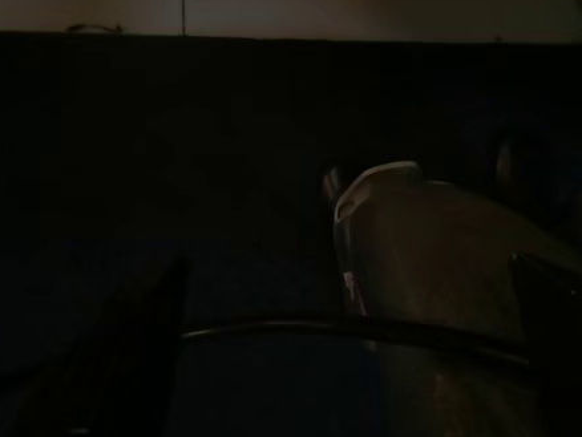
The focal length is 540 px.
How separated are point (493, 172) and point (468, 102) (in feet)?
0.291

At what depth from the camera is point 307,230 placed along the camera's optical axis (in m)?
0.656

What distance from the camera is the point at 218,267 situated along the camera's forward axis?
660 mm

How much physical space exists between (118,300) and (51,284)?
64.3 cm

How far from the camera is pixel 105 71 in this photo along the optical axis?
62.9 cm

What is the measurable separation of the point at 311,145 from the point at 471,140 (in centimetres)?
19.0

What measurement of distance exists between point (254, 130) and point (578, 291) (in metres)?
0.574

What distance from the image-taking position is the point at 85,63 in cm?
62.7

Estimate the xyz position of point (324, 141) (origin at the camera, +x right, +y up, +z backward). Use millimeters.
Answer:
(41, 91, -641)

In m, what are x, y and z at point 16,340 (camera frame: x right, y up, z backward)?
(-0.335, -0.150, -0.680)

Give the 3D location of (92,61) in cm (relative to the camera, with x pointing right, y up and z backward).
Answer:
(-22.5, 17.9, -62.7)

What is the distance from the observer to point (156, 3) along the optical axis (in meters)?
0.625

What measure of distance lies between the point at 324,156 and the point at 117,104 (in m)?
0.247

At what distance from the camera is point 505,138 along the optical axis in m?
0.634

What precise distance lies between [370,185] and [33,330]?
531 mm

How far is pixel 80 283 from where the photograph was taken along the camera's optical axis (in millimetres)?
671

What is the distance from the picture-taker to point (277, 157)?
64.4 cm

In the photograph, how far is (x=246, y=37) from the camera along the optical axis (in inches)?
24.72
